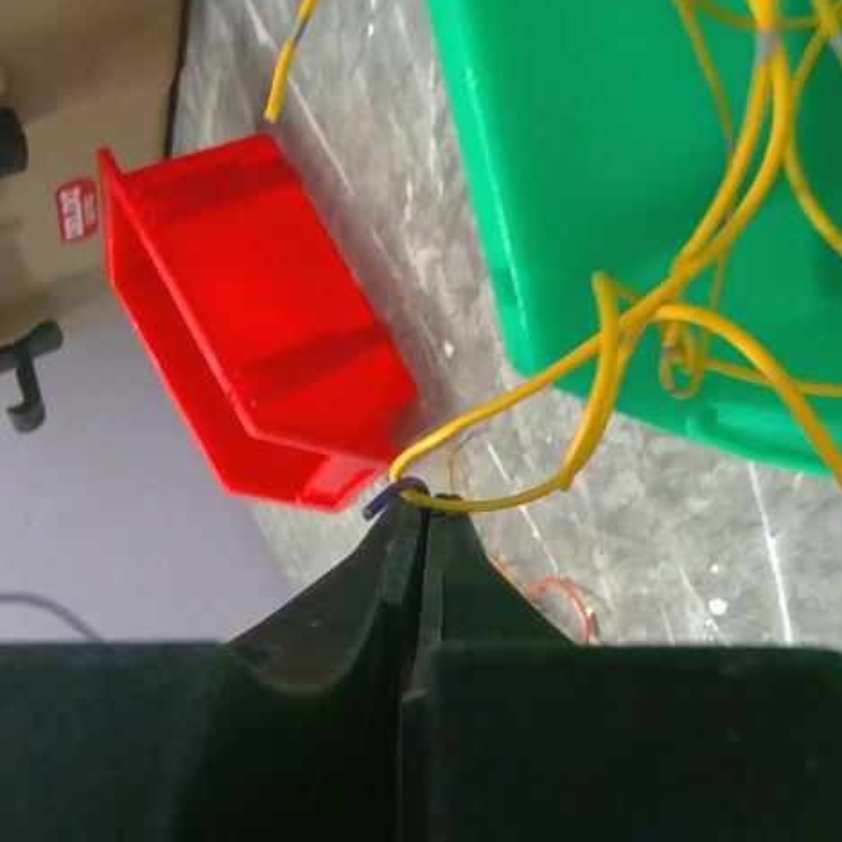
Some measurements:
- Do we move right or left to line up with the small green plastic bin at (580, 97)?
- Right.
